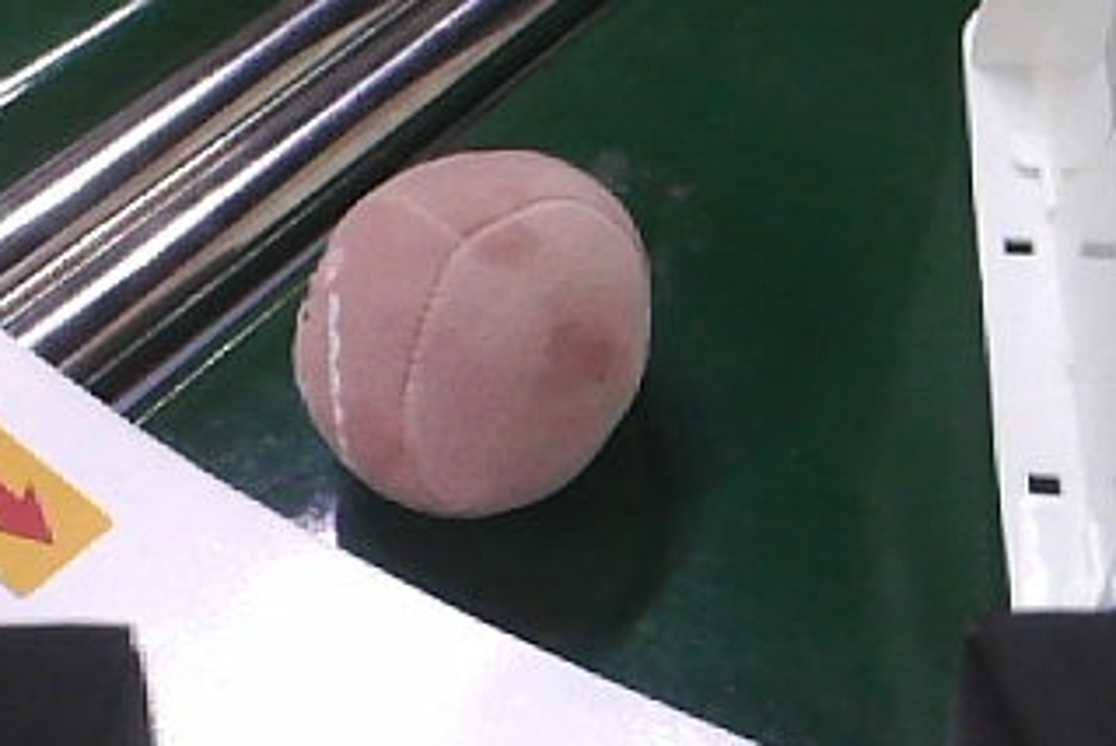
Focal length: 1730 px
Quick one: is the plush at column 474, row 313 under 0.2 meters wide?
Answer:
Yes.
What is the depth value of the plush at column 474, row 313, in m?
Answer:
Maybe 0.365 meters.
